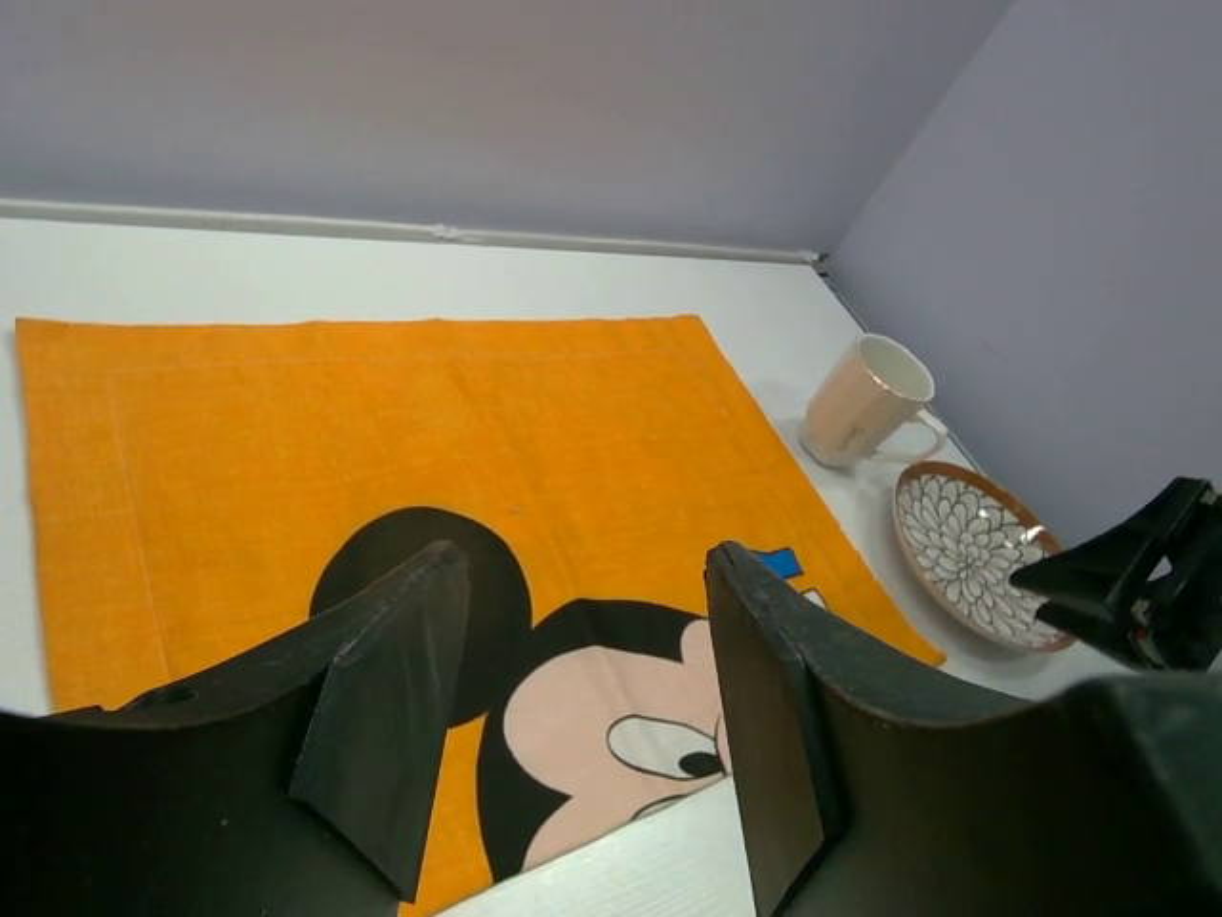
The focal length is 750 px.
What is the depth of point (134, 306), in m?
0.520
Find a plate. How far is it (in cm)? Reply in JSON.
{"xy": [965, 533], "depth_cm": 71.5}
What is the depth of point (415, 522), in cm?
49.3
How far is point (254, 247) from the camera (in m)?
0.604
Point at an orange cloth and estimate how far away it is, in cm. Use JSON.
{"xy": [210, 459], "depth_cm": 46.7}
